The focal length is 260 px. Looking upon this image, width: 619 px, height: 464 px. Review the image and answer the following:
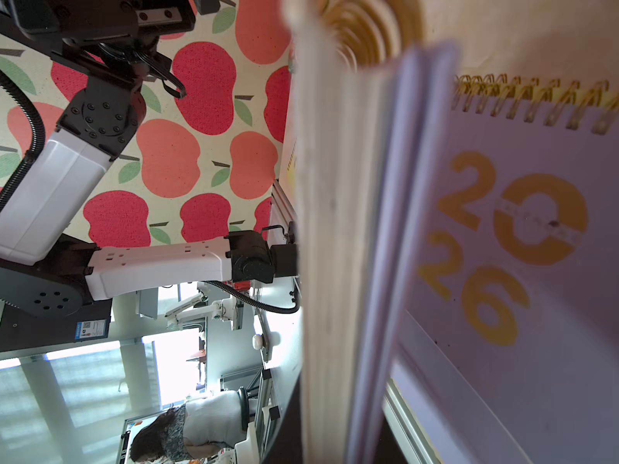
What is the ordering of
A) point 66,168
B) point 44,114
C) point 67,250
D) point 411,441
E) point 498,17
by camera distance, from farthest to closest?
1. point 44,114
2. point 67,250
3. point 66,168
4. point 411,441
5. point 498,17

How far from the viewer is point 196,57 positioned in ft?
1.95

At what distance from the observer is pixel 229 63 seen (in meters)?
0.62

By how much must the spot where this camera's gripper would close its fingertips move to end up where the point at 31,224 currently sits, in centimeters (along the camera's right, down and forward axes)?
(-33.2, -5.7, 23.6)

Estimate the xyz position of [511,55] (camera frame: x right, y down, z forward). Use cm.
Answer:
(14.0, -11.4, 16.6)

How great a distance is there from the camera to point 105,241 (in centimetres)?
73.5

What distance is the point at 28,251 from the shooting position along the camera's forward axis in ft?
1.13

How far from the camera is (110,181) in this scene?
26.18 inches

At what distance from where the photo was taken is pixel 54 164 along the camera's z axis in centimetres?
30.8

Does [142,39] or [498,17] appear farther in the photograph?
[142,39]

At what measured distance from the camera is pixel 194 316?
4.662 ft

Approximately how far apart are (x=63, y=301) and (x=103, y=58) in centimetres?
30.2

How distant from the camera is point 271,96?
26.87 inches

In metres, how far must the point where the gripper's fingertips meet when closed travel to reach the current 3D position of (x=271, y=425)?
0.81

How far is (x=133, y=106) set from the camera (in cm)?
30.8

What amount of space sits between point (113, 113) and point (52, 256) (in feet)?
0.68

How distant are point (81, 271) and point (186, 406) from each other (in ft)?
8.96

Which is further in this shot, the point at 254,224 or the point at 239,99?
the point at 254,224

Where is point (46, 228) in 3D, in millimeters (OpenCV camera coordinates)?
(-315, -5, 340)

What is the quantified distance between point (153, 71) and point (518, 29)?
0.35m

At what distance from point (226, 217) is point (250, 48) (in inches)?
16.85

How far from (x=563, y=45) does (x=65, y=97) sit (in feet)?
2.56

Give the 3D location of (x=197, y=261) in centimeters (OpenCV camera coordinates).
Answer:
(-17.6, 4.4, 43.1)

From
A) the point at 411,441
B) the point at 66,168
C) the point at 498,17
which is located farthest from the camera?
the point at 66,168

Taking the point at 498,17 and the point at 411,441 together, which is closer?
the point at 498,17

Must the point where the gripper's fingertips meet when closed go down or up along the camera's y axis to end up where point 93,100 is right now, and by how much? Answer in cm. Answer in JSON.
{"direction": "up", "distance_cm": 17.6}

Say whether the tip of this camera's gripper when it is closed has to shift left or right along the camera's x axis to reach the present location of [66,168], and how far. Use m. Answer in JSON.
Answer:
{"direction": "left", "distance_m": 0.281}
